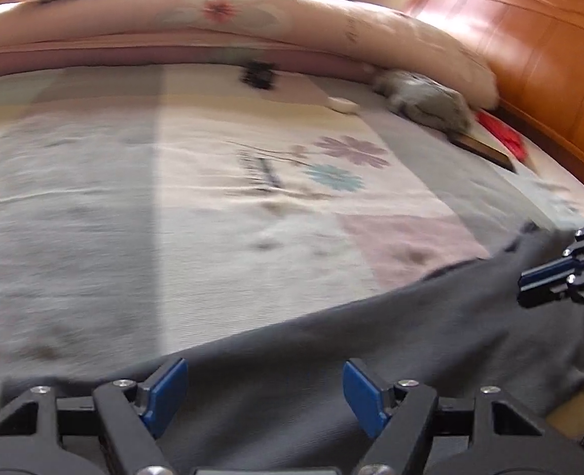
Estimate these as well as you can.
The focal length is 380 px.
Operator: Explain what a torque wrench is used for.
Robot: A torque wrench is used to tighten a bolt or nut to a specific torque.
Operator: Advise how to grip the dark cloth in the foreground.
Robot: Pinch a raised fold or edge gently and lift slowly so the cloth doesn't snag or drag the sheet beneath it.
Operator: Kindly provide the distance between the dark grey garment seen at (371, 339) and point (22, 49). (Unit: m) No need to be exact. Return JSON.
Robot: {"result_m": 0.95}
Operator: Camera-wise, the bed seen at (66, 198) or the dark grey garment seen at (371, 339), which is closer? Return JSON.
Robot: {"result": "dark grey garment"}
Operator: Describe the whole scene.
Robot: A dark grey piece of fabric lies across the foreground on a bed-like surface covered with a patchwork-patterned sheet in grey, cream and pink with flowers. A few small items sit further back, near a rolled or padded floral shape and a brown wooden-looking panel. Parts of a gripper show along the bottom and right edges.
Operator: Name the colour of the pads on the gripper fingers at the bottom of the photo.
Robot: Blue
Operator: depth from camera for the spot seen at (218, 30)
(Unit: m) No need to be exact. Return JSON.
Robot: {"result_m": 0.77}
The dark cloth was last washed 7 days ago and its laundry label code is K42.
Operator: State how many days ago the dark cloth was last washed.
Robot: The dark cloth was last washed 7 days ago.
